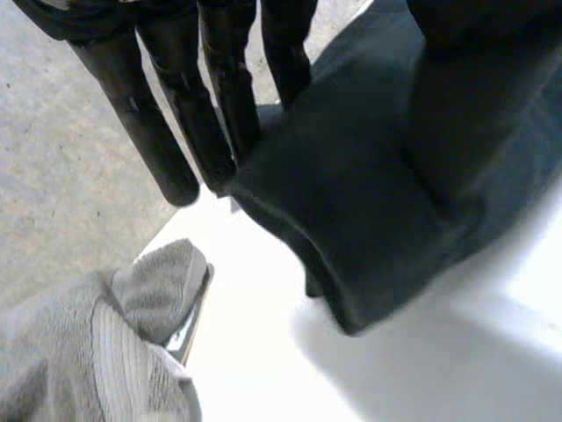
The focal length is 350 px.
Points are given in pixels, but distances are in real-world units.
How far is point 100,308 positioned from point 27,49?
1.557ft

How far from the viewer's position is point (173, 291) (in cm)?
30.8

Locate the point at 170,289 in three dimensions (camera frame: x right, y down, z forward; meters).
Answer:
(-0.100, 0.068, 0.308)

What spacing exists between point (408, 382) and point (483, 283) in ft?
0.197

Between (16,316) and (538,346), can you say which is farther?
(16,316)

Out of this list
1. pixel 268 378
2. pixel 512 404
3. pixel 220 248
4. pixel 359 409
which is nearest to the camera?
pixel 512 404

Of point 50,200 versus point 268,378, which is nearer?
point 268,378

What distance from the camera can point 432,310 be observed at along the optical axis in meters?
0.173

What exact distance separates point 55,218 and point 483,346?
24.67 inches

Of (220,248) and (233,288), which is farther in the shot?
(220,248)

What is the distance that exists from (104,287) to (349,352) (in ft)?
0.773

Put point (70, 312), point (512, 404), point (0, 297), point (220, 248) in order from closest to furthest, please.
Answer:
point (512, 404), point (70, 312), point (220, 248), point (0, 297)

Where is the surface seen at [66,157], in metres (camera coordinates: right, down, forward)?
(-0.354, -0.092, 0.562)

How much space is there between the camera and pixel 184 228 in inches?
21.42

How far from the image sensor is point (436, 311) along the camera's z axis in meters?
0.171

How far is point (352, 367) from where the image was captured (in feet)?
0.594

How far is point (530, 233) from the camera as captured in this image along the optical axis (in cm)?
17.2

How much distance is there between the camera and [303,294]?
0.801 feet

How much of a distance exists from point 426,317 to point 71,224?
1.943 feet

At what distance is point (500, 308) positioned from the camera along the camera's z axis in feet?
0.509

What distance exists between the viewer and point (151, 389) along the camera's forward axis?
0.715 feet

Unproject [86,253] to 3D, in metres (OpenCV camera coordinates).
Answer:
(-0.340, 0.069, 0.597)

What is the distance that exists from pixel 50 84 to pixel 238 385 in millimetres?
556
